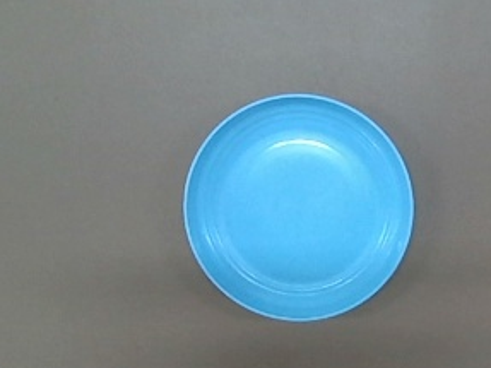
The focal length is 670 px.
the blue plate physical width	20 cm
depth of the blue plate	59 cm
